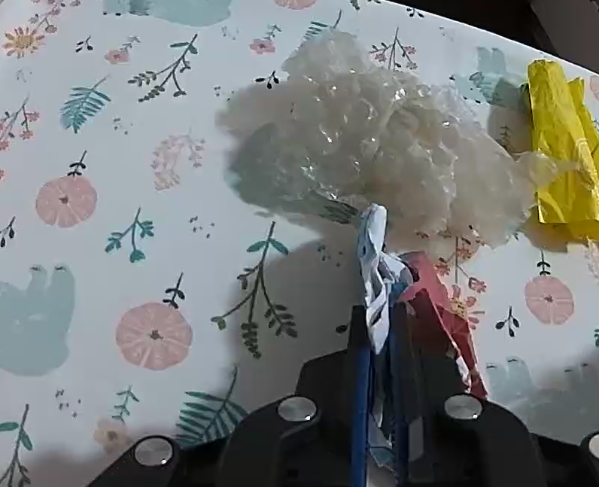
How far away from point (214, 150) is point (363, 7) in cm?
11.4

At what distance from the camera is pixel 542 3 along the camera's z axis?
3.261 ft

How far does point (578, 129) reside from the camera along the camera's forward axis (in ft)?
0.578

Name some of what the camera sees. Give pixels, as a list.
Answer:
- clear plastic wad (361, 144)

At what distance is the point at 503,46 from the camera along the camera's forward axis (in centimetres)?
21.9

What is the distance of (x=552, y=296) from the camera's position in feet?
0.523

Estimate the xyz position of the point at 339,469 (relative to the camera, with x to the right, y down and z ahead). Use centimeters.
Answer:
(0.5, 3.7, 6.9)

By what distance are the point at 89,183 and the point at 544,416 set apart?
0.586ft

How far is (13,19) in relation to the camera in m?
0.181

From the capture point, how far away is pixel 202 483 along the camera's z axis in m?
0.069

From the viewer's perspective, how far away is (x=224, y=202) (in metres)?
0.160

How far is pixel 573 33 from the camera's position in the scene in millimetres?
885

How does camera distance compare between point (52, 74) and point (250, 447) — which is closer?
point (250, 447)

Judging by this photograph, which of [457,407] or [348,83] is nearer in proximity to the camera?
[457,407]

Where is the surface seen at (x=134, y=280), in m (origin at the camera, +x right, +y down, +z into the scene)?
(-0.053, 0.012, 0.142)

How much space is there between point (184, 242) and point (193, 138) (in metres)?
0.044

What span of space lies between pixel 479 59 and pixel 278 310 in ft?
0.550

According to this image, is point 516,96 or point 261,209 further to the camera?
point 516,96
